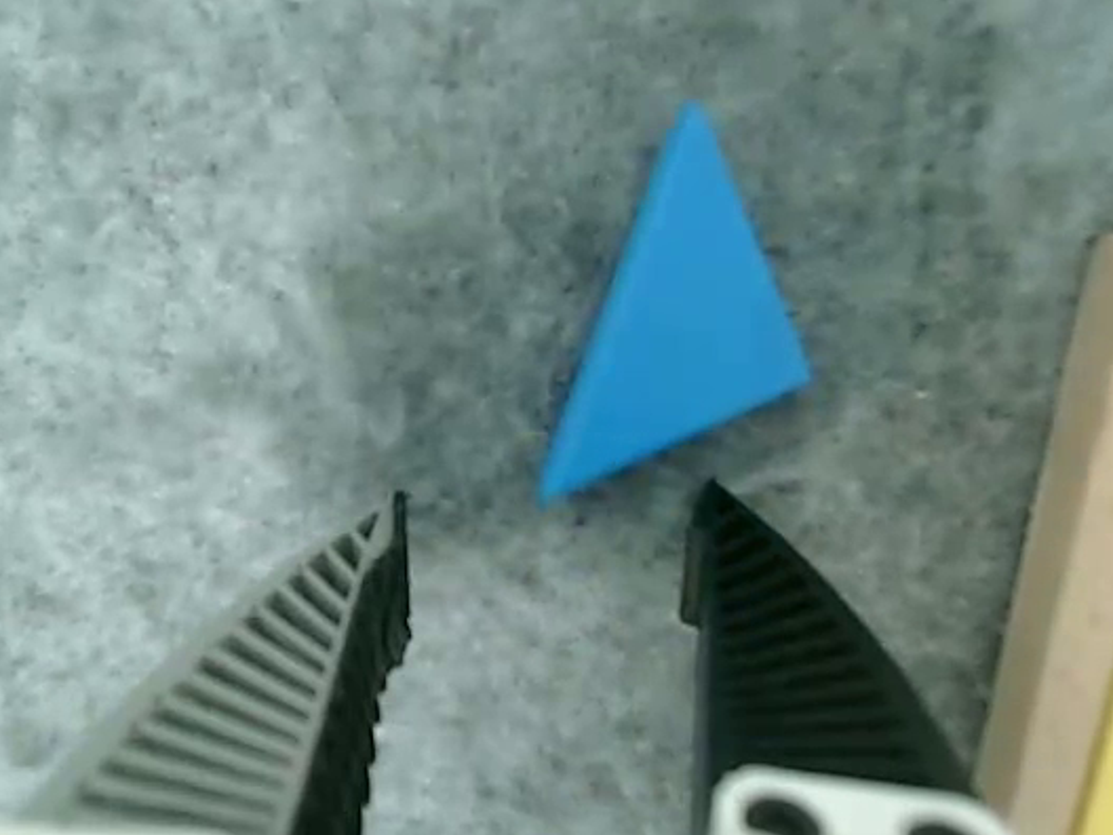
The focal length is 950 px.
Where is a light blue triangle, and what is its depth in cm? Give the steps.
Position in the image: (684, 315)
Opposite edges: (605, 297), (808, 374)
Size in pixels = √((808 - 605)² + (374 - 297)²) = 217 px
True size ≈ 2.5 cm
Distance from the camera = focal length · true size / size in pixels = 950 · 2.5 / 217 = 10.9 cm
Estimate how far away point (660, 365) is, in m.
0.11
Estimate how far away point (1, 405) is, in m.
0.12
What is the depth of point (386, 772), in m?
0.13
